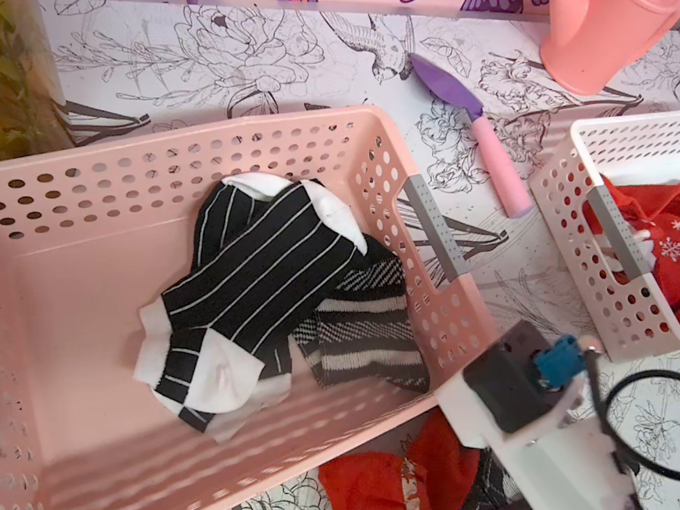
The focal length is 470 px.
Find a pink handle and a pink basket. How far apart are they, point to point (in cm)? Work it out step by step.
Pink handle: pixel (515, 199), depth ≈ 45.5 cm
Pink basket: pixel (53, 240), depth ≈ 32.7 cm
Difference across the image ≈ 36.7 cm
Depth difference = 45.5 − 32.7 = 12.8 cm
Total distance = √(difference across the image² + depth difference²) = √(36.7² + 12.8²) = 38.9 cm
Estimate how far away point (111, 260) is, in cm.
34.0
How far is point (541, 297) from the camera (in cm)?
44.6
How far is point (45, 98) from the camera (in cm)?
29.7
